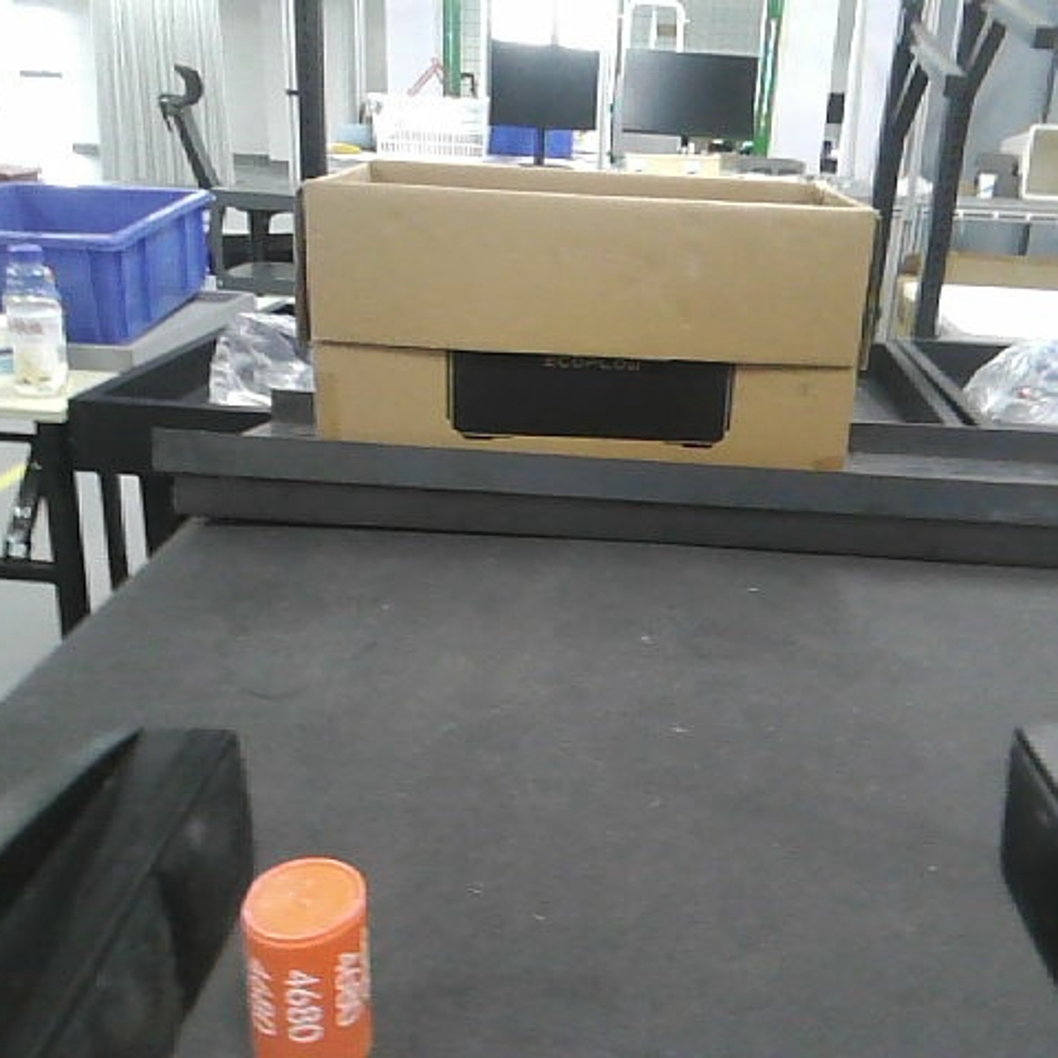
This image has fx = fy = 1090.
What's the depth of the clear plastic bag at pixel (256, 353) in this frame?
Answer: Along the camera's viewing axis, the clear plastic bag at pixel (256, 353) is 144.9 centimetres out.
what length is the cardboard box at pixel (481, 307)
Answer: The longest visible dimension of the cardboard box at pixel (481, 307) is 45.4 centimetres.
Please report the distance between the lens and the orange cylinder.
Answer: The orange cylinder has a depth from the camera of 41.6 centimetres.
